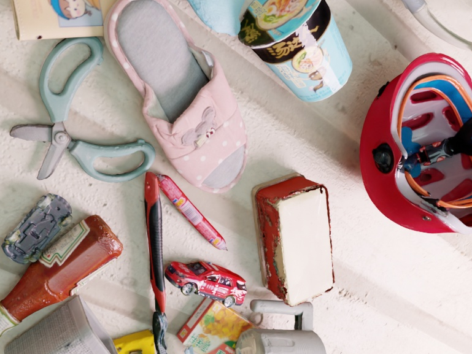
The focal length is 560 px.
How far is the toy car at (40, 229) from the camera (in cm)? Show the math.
Opposite edges: (65, 199), (11, 259)
Real size across the view: about 9.2 cm
Size in the image = sqrt((65 - 11)^2 + (259 - 199)^2) = 81 px
Depth = focal length * real size / size in the image = 560 * 9.2 / 81 = 63.6 cm
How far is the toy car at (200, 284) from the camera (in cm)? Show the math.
Opposite edges: (164, 269), (246, 292)
Real size across the view: about 11.4 cm
Size in the image = sqrt((246 - 164)^2 + (292 - 269)^2) = 85 px
Depth = focal length * real size / size in the image = 560 * 11.4 / 85 = 75.1 cm
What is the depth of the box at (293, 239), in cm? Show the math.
Opposite edges: (288, 174), (304, 302)
Real size across the view: about 17.7 cm
Size in the image = sqrt((304 - 288)^2 + (302 - 174)^2) = 129 px
Depth = focal length * real size / size in the image = 560 * 17.7 / 129 = 76.8 cm
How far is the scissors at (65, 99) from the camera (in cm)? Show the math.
Opposite edges: (61, 41), (140, 175)
Real size across the view: about 17.6 cm
Size in the image = sqrt((140 - 61)^2 + (175 - 41)^2) = 156 px
Depth = focal length * real size / size in the image = 560 * 17.6 / 156 = 63.2 cm
